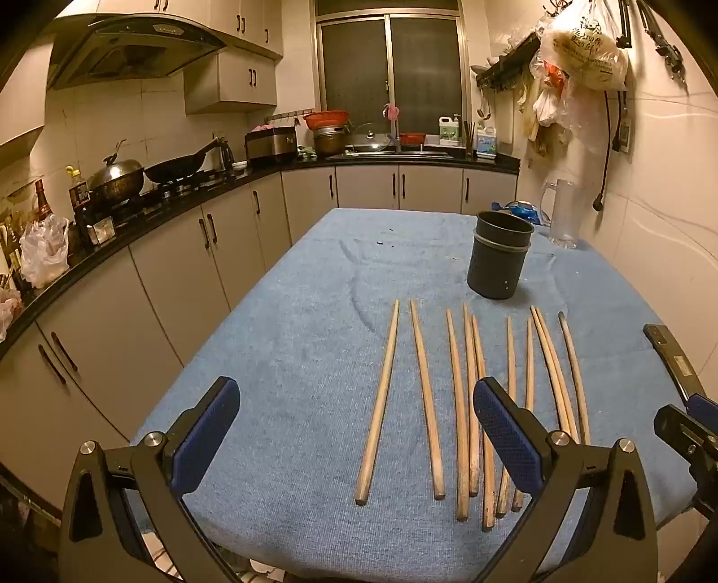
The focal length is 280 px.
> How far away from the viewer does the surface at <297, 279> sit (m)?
0.407
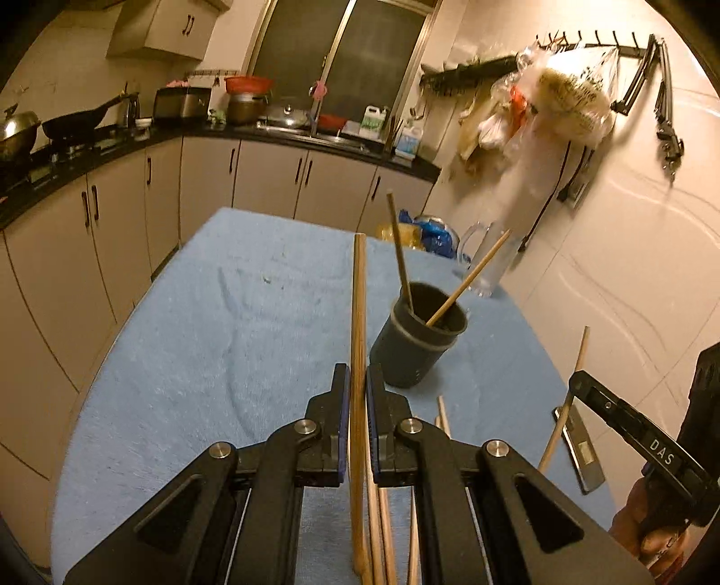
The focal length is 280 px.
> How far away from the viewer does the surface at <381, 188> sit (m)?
1.417
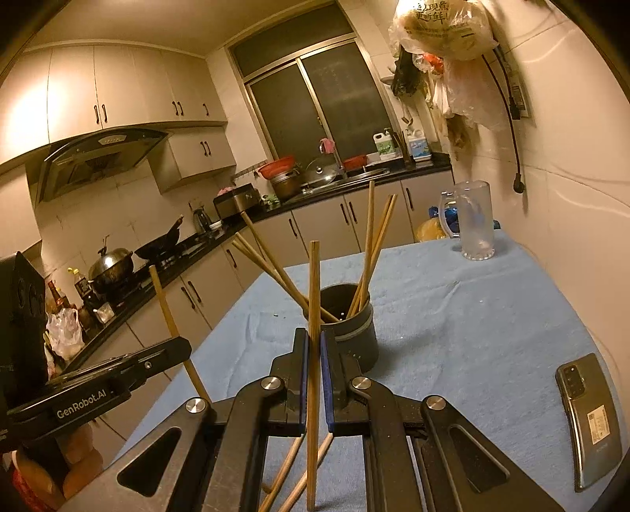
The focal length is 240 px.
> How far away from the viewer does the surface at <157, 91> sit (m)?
1.089
